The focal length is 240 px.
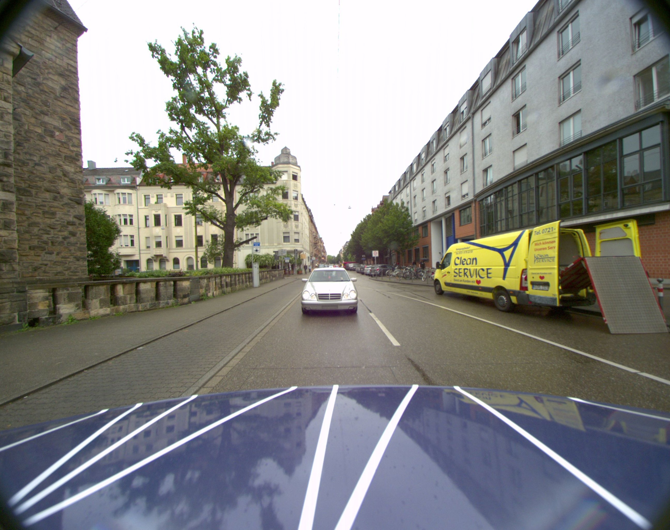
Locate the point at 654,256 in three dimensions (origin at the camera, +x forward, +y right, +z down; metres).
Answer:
(10.35, 13.99, -0.49)

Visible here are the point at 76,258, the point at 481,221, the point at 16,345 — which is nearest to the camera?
the point at 16,345

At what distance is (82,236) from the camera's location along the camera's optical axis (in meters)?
8.92

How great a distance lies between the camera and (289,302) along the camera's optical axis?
1047 centimetres

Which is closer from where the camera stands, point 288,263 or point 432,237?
point 432,237

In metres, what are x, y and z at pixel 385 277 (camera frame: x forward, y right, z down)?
(25.20, 5.23, 1.08)

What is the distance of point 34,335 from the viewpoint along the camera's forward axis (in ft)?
18.8

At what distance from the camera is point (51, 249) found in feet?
26.9

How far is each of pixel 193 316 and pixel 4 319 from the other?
147 inches

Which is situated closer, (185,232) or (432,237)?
(432,237)

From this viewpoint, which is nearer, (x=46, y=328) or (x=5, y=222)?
(x=5, y=222)

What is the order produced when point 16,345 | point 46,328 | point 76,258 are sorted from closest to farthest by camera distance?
point 16,345 < point 46,328 < point 76,258

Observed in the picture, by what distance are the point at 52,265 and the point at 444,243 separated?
32.4m

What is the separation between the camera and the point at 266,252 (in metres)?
40.2

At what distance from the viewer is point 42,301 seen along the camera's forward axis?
19.3 ft

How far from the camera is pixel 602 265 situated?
5270mm

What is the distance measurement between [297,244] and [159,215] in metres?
23.2

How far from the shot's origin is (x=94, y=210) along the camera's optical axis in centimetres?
1285

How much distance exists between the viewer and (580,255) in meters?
6.61

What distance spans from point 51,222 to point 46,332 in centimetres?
471

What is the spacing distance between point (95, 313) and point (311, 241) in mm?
60988

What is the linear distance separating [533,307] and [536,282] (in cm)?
69

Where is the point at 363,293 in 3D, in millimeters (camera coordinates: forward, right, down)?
(13380, 1521, 1460)
